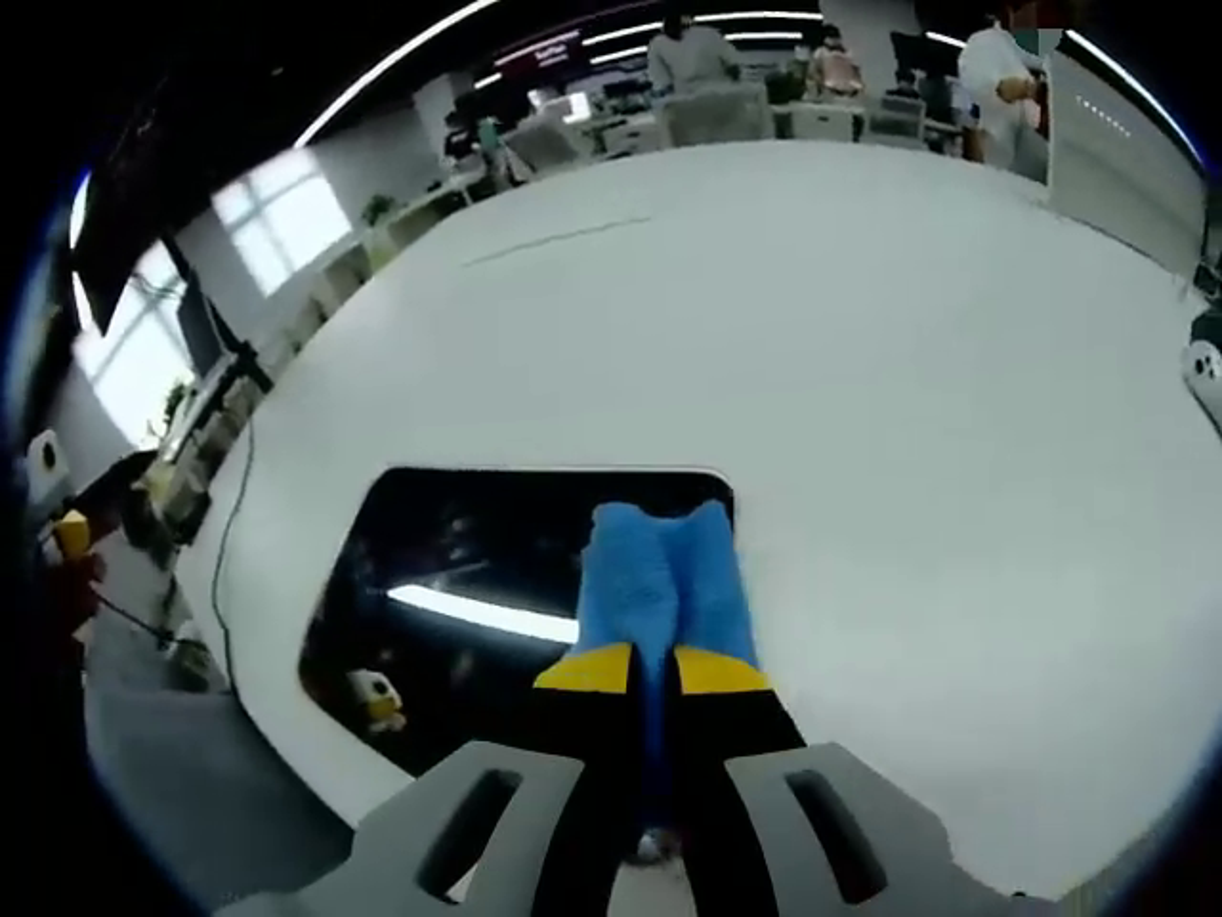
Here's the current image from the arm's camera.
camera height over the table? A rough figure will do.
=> Approximately 144 mm.
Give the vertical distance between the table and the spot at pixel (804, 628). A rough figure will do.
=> Approximately 0 mm.
